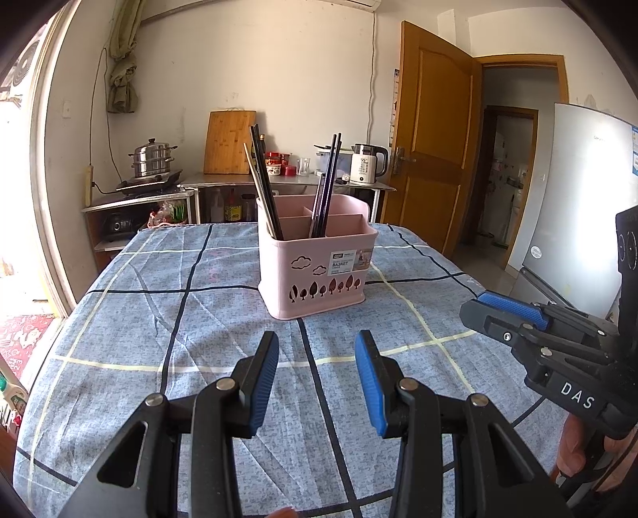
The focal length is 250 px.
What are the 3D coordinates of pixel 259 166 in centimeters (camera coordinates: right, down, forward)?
(-6.2, -11.8, 24.7)

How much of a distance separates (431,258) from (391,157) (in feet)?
3.609

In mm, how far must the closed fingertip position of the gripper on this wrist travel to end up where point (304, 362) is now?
135

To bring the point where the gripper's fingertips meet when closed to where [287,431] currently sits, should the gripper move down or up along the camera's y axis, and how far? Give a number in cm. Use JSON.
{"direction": "down", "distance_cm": 10.0}

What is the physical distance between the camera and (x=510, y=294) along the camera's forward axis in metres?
0.841

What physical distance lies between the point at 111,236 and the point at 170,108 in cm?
90.0

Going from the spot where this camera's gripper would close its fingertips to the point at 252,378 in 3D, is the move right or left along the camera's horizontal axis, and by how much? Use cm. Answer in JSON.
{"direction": "left", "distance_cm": 2.2}

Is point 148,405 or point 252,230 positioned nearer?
point 148,405

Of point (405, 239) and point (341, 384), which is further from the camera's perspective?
point (405, 239)

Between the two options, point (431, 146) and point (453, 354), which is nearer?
point (453, 354)

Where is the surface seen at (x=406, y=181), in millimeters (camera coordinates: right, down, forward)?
(583, -600, 1426)

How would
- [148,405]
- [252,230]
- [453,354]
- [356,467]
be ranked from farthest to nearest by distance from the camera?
[252,230]
[453,354]
[356,467]
[148,405]

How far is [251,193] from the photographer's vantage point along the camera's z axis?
148.1 cm

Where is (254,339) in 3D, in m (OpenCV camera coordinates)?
(-0.071, 0.076, 0.272)

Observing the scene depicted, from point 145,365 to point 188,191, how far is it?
106.9 cm

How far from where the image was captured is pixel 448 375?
23.7 cm

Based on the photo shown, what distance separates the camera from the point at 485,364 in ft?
0.815

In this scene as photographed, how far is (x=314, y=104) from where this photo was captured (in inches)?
53.75

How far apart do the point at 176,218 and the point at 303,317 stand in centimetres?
112.4

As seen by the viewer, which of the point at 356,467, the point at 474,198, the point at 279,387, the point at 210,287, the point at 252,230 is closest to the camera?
the point at 356,467

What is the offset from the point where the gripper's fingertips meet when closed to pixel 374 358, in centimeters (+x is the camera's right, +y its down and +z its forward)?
(2.4, -0.1, -3.9)

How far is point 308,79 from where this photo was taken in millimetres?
1259

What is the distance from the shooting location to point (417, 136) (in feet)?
4.196

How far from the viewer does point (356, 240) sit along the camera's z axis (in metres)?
0.303

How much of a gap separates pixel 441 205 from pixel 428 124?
1.975 ft

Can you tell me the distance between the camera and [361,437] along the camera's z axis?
17.8cm

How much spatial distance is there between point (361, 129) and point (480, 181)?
2.096m
